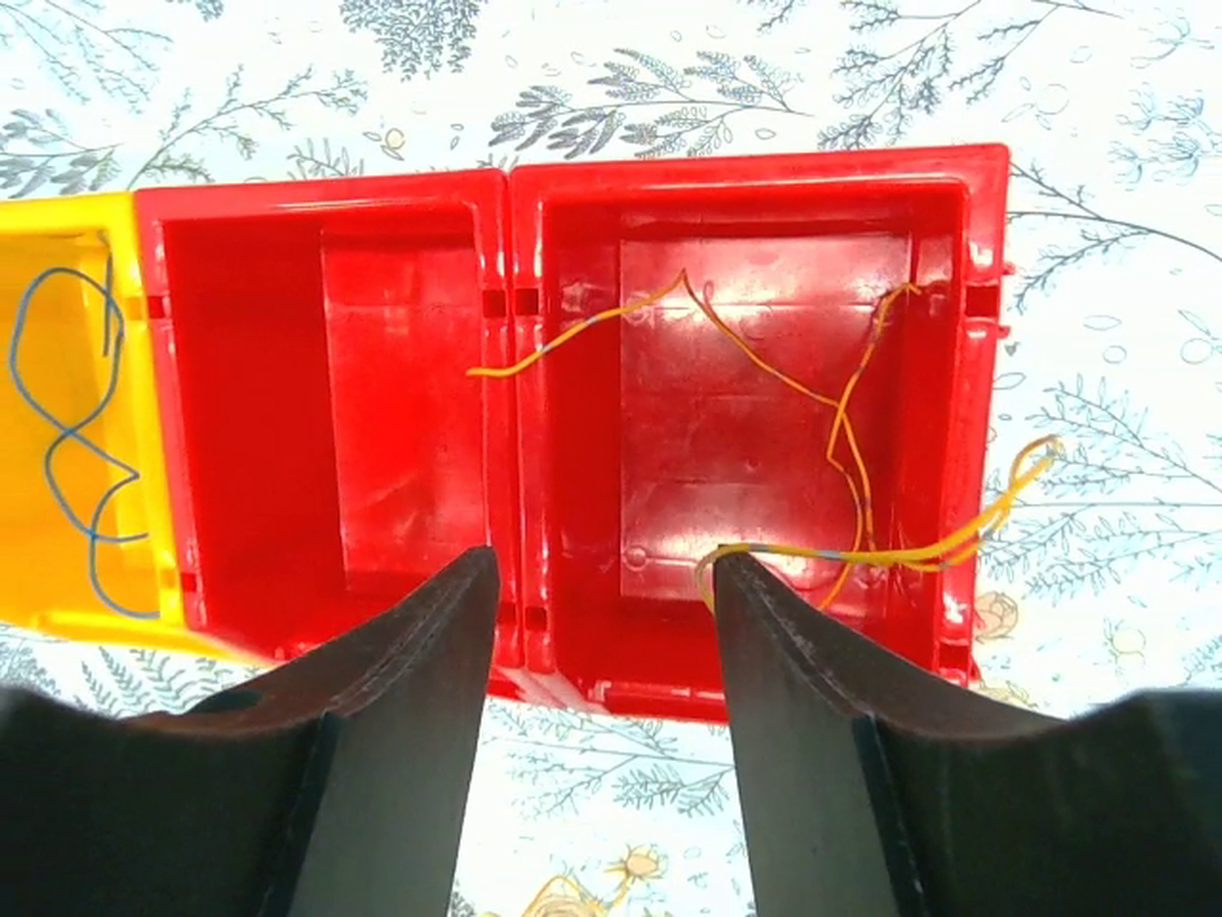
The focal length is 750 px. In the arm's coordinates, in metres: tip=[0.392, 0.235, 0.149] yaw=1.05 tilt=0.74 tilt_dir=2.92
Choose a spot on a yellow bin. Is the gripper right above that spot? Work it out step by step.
Yellow bin: pixel (104, 587)
Where the gripper would land: (703, 460)
Error right in the picture: about -0.245 m
Error up in the picture: about -0.057 m
Picture right, in the arm's axes = (cos(yaw), sin(yaw)) = (cos(1.05), sin(1.05)) = (0.498, 0.867)
Picture up, in the arm's axes = (-sin(yaw), cos(yaw)) = (-0.867, 0.498)
Move = error right * picture right + error up * picture up = -0.245 * (0.498, 0.867) + (-0.057) * (-0.867, 0.498) = (-0.073, -0.241) m
Target = tip + move = (0.392, 0.235) + (-0.073, -0.241) = (0.319, -0.006) m
Length of the move = sqrt((-0.073)^2 + (-0.241)^2) = 0.252 m
Lined up (within 0.02 m)? 0.252 >= 0.02, so no
